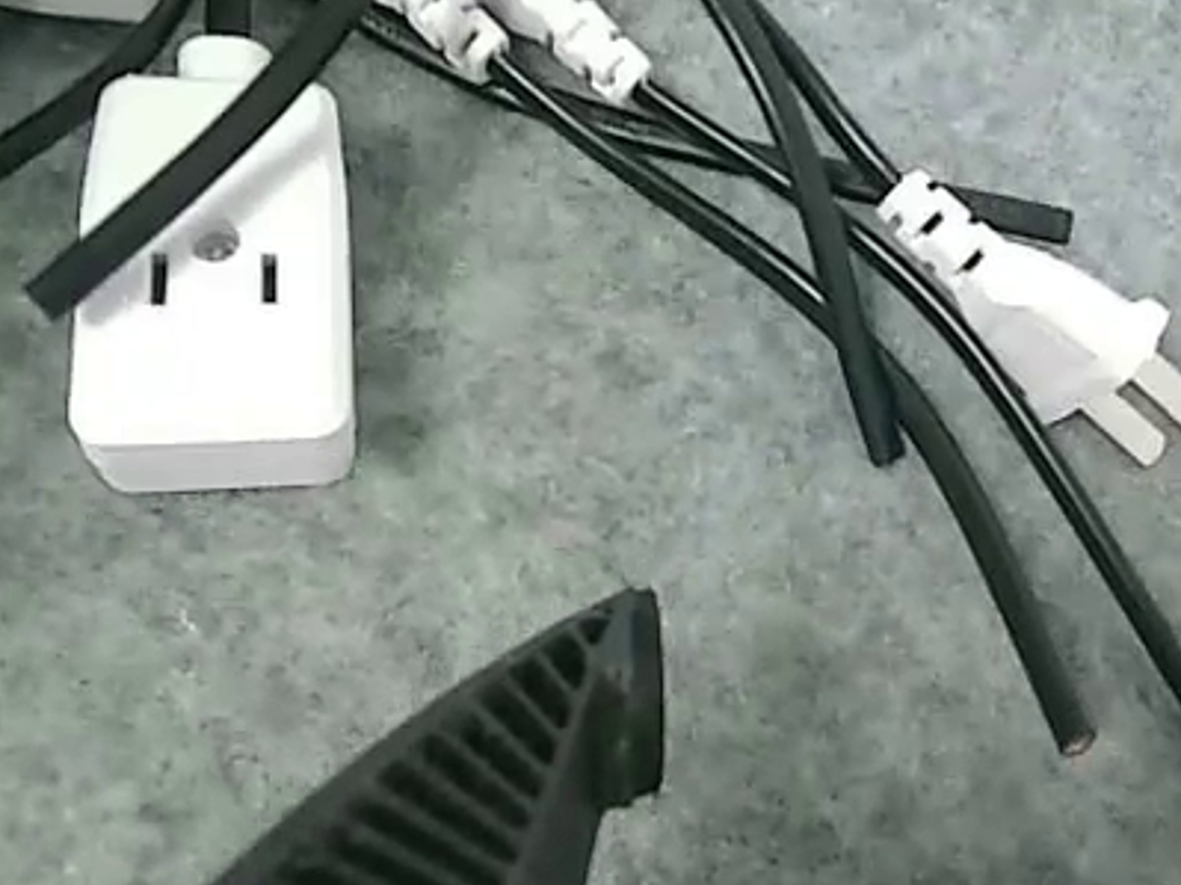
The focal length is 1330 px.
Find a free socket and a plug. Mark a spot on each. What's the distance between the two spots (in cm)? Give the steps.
Free socket: at (211, 291), depth ≈ 15.4 cm
Plug: at (1052, 315), depth ≈ 18.2 cm
Gap across the image ≈ 10.3 cm
Depth gap = 18.2 − 15.4 = 2.8 cm
Distance = √(gap across the image² + depth gap²) = √(10.3² + 2.8²) = 10.7 cm
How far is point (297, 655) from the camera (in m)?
0.161
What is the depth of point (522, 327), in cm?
18.1
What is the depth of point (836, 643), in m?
0.171
